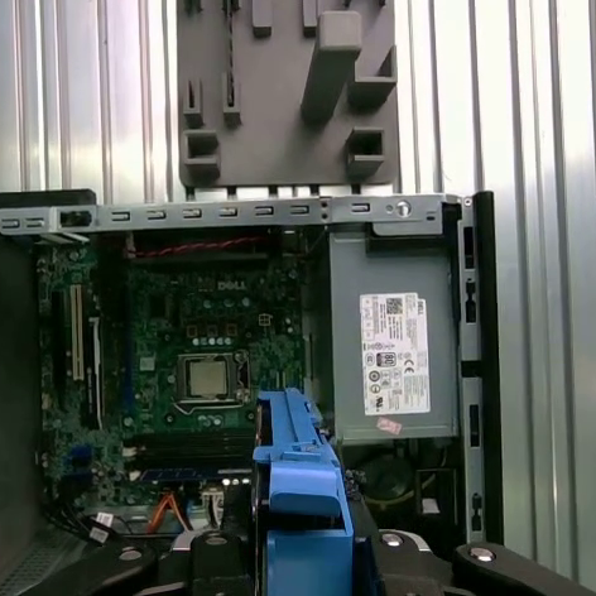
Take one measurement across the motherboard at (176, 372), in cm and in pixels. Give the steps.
Actual size ≈ 24.2 cm
Edge pixels: (41, 375), (304, 370)
Apparent size = √((304 − 41)² + (375 − 370)²) = 263 px
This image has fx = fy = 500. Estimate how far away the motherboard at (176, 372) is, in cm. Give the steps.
Depth = focal length × actual size ÷ apparent size = 500 × 24.2 ÷ 263 = 46.0 cm
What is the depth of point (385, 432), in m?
0.321
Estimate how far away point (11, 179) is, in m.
0.476
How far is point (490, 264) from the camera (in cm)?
30.8
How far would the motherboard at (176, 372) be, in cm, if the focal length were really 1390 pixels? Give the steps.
Depth = focal length × actual size ÷ apparent size = 1390 × 24.2 ÷ 263 = 127.9 cm
